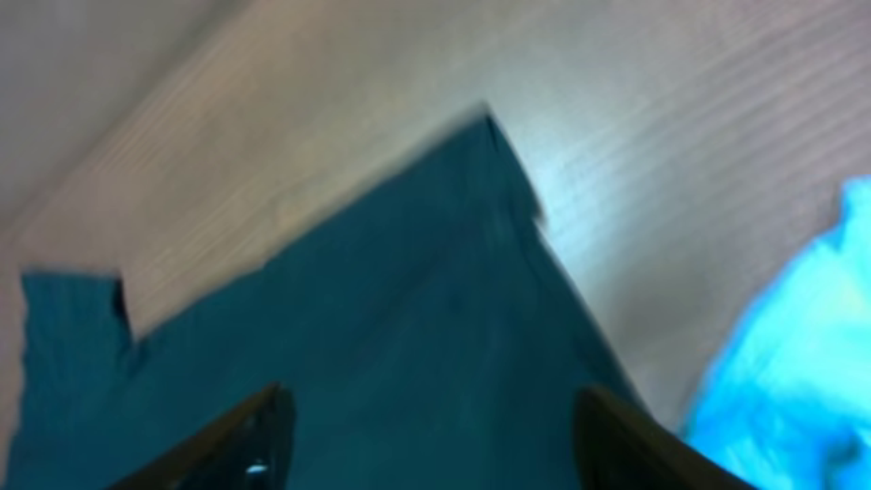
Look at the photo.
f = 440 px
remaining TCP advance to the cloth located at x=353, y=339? The forward distance from the fingertips along the gripper's axis to the cloth located at x=353, y=339 is 182 mm.
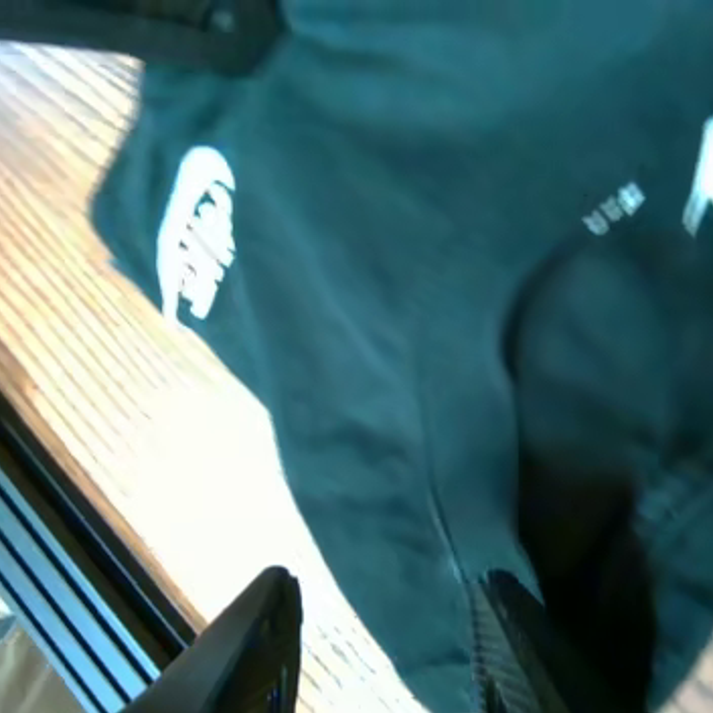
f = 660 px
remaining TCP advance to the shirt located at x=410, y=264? The forward distance from the fingertips along the gripper's axis to the shirt is 82 mm.
